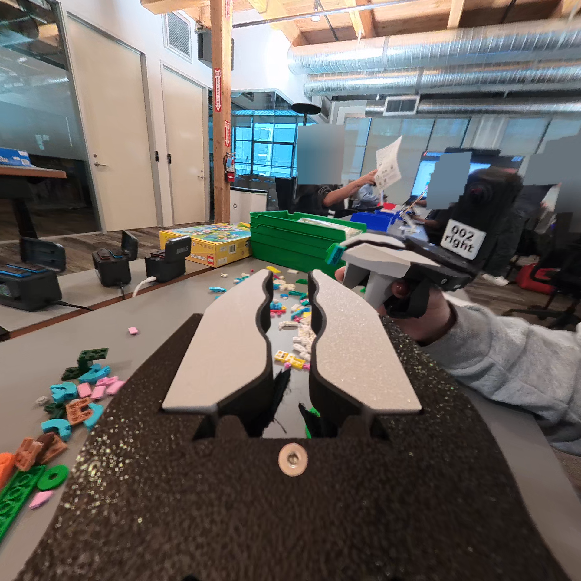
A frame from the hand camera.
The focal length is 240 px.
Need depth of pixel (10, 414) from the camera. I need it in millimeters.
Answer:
211 mm.
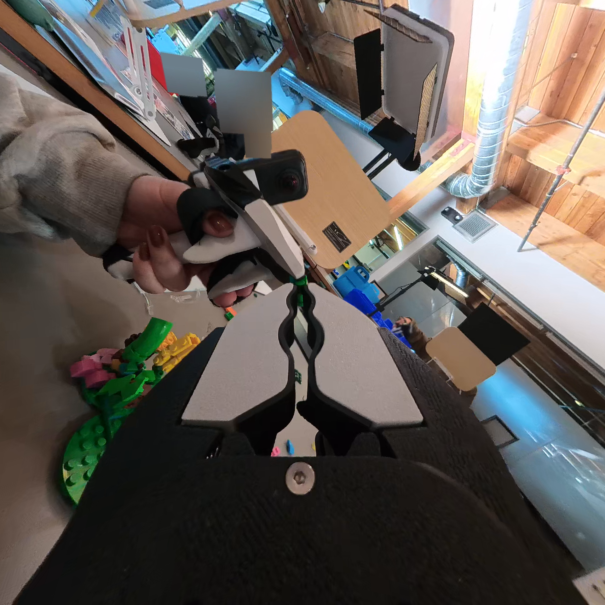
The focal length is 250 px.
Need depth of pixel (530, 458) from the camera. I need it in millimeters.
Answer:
2847 mm.
